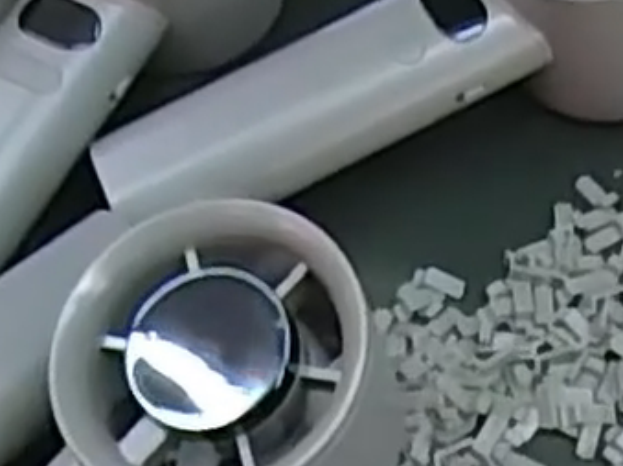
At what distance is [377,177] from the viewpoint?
12.11 inches

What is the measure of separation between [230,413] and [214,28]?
127 mm

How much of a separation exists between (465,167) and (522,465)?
7.9 cm

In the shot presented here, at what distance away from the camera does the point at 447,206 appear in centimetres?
30.4

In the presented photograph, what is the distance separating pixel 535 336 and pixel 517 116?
2.53 inches

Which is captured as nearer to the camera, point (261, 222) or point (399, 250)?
point (261, 222)

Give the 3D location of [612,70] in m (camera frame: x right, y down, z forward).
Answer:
(0.074, -0.040, 0.301)

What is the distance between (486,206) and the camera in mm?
304

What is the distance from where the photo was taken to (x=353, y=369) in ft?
0.73

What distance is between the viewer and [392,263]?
29.8cm

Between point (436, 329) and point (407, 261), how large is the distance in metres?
0.02

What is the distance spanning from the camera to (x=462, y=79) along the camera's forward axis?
29.1 cm

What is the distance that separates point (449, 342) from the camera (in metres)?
0.28

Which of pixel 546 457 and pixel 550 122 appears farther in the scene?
pixel 550 122

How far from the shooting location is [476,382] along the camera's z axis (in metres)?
0.28

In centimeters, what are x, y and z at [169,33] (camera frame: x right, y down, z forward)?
(-3.5, -4.9, 31.4)

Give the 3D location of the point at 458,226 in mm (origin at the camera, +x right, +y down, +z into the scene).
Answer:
(35, -1, 301)

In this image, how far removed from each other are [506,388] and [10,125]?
128 mm

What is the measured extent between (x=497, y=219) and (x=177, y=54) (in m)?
0.09

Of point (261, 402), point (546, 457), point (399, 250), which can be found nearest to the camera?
point (261, 402)

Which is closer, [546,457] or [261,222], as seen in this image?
[261,222]

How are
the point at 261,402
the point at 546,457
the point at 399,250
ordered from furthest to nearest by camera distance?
the point at 399,250 > the point at 546,457 > the point at 261,402

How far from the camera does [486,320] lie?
0.940 ft
